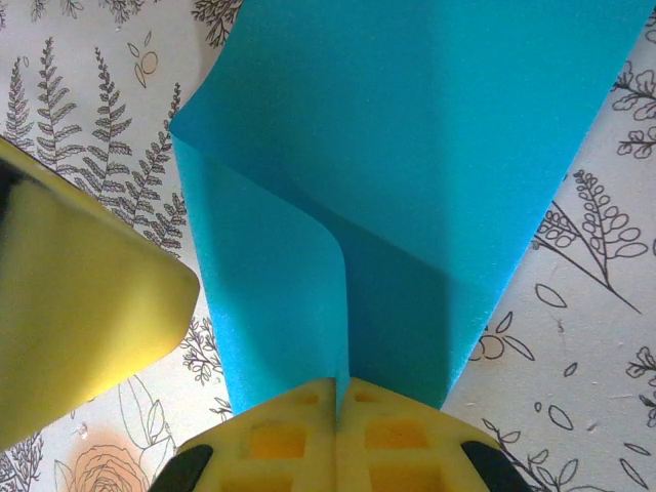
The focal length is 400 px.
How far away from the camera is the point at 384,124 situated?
94mm

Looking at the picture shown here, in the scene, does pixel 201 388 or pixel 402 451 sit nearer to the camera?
pixel 402 451

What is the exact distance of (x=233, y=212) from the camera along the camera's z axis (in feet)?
0.358

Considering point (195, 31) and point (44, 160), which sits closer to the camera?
point (195, 31)

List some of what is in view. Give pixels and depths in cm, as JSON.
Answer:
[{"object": "sheet", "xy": [431, 154], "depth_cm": 8.9}]

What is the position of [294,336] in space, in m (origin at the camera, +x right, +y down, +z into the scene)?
(-0.009, 0.022, 0.099)

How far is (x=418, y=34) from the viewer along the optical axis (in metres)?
0.092

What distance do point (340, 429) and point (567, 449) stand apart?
0.046 metres

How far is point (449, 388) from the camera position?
3.37 inches

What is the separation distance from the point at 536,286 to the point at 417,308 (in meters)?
0.024

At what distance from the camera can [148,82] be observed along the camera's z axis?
0.423ft

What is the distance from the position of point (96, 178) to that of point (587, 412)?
153mm

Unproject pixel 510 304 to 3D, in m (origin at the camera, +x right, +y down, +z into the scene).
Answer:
(0.037, 0.012, 0.083)

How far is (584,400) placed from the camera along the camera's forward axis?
76mm

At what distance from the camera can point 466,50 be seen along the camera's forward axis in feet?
0.285

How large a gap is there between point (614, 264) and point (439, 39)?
60 mm

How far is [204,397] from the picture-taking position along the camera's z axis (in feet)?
0.367
